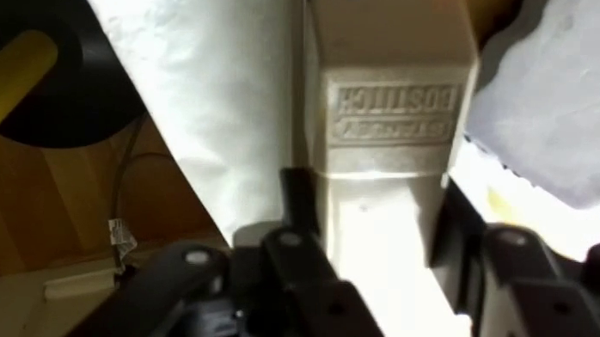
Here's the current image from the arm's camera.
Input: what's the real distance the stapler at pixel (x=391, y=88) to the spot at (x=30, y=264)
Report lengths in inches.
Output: 44.4
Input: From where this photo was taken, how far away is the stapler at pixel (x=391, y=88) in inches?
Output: 4.9
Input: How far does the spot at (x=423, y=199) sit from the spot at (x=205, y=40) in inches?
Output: 3.1
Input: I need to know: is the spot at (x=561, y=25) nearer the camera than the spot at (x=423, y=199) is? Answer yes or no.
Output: No.
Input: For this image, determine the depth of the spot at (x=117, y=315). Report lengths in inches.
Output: 4.0
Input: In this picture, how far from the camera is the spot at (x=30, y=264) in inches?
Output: 43.9
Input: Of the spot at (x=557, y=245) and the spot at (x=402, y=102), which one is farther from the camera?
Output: spot at (x=557, y=245)
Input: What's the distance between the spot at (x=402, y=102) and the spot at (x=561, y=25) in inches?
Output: 2.7
